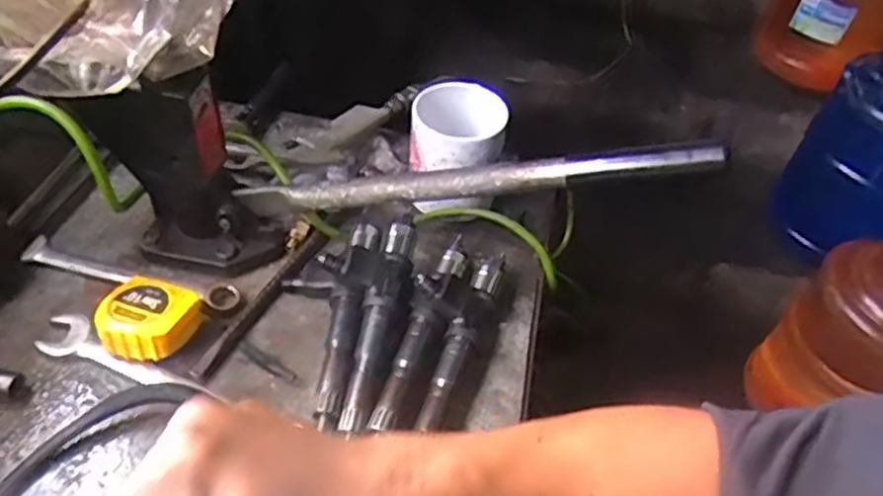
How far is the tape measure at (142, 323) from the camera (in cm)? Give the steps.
Opposite edges: (92, 317), (206, 317)
Real size ≈ 8.4 cm
Size in the image = 206 - 92 = 114 px
Focal length ≈ 700 px
Depth = focal length · real size / size in the image = 700 · 8.4 / 114 = 51.6 cm
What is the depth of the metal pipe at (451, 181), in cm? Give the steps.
Opposite edges: (249, 203), (728, 153)
Real size ≈ 33.7 cm
Size in the image = √((728 - 249)² + (203 - 153)²) = 482 px
Depth = focal length · real size / size in the image = 700 · 33.7 / 482 = 48.9 cm
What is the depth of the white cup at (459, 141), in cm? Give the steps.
Opposite edges: (457, 79), (457, 207)
Real size ≈ 11.3 cm
Size in the image = 207 - 79 = 128 px
Depth = focal length · real size / size in the image = 700 · 11.3 / 128 = 61.8 cm
